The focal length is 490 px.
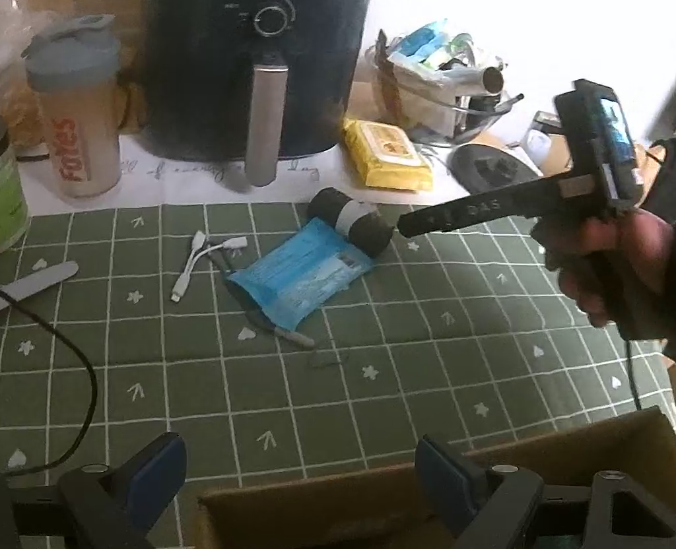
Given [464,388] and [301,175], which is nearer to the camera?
[464,388]

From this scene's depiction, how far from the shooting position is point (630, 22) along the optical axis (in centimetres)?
85.4

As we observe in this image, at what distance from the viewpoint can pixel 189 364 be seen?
14.79 inches

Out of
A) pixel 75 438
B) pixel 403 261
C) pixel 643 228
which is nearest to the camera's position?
pixel 643 228

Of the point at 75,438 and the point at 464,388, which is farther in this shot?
the point at 464,388

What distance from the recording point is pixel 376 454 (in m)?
0.360

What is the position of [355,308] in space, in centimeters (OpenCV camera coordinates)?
(1.6, 3.1, 45.6)

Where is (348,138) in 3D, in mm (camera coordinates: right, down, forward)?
(15, -179, 628)

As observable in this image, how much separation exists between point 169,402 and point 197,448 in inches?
1.76

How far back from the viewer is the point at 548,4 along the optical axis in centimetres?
82.2

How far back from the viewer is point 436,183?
63.4 centimetres

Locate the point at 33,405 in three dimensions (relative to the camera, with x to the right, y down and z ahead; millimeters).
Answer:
(-236, 97, 316)

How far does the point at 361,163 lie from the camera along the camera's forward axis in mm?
577

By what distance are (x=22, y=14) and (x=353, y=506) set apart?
0.736 metres

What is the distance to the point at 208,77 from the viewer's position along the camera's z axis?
18.33 inches

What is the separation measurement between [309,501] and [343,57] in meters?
0.468

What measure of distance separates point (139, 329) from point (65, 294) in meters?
0.085

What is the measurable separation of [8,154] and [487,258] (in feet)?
1.691

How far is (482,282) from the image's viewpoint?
0.520 metres

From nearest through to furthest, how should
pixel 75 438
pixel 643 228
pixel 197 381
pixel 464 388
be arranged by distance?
1. pixel 643 228
2. pixel 75 438
3. pixel 197 381
4. pixel 464 388

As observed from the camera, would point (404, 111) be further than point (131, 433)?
Yes

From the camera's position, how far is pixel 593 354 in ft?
1.609

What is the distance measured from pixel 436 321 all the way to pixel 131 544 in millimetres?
421
